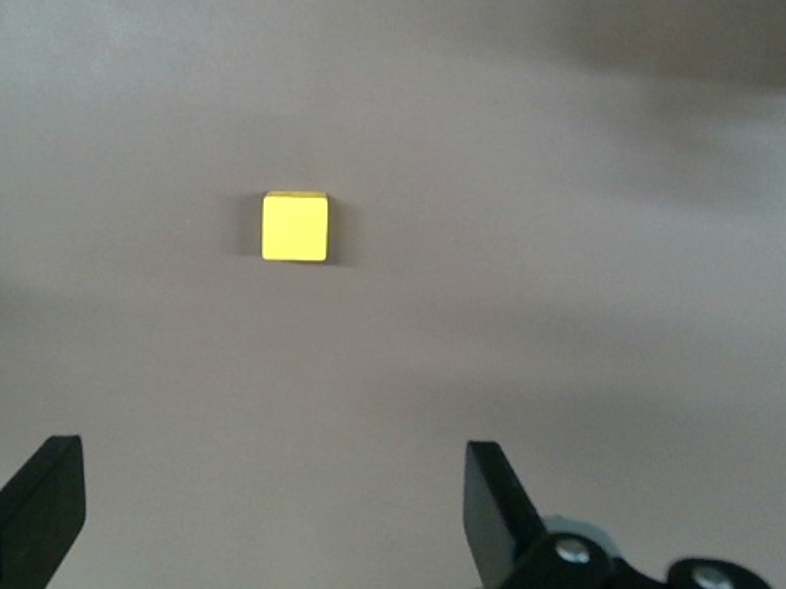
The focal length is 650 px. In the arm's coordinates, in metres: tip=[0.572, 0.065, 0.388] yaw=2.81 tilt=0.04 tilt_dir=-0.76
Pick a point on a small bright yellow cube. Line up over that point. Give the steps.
Small bright yellow cube: pixel (296, 229)
Going straight down, the gripper lands at: (321, 255)
Error right in the picture ≈ -0.019 m
Error up in the picture ≈ 0.021 m
Picture right, in the arm's axes = (cos(yaw), sin(yaw)) = (cos(2.81), sin(2.81)) = (-0.946, 0.326)
Picture up, in the arm's axes = (-sin(yaw), cos(yaw)) = (-0.326, -0.946)
Move = error right * picture right + error up * picture up = -0.019 * (-0.946, 0.326) + 0.021 * (-0.326, -0.946) = (0.011, -0.026) m
Target = tip + move = (0.572, 0.065) + (0.011, -0.026) = (0.583, 0.039) m
Distance to move = sqrt(0.011^2 + (-0.026)^2) = 0.028 m
Lined up already (within 0.02 m)? 0.028 >= 0.02, so no
